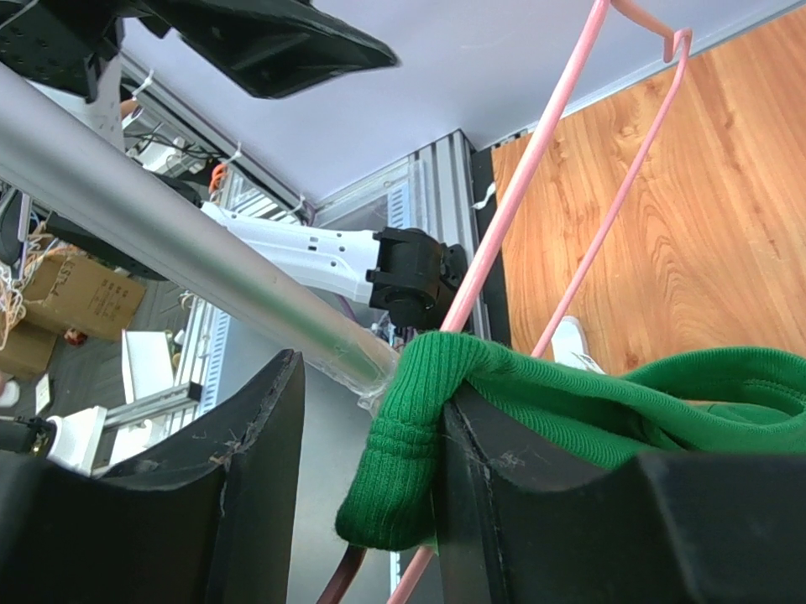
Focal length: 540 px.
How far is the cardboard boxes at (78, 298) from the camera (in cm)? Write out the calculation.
Physical size ≈ 56.7 cm
Edge pixels: (33, 278), (130, 322)
Apparent size = sqrt((130 - 33)^2 + (322 - 278)^2) = 107 px
Distance from the camera = focal length * physical size / apparent size = 540 * 56.7 / 107 = 286.1 cm
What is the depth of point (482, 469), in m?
0.078
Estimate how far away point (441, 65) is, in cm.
71.8
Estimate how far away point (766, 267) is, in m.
0.470
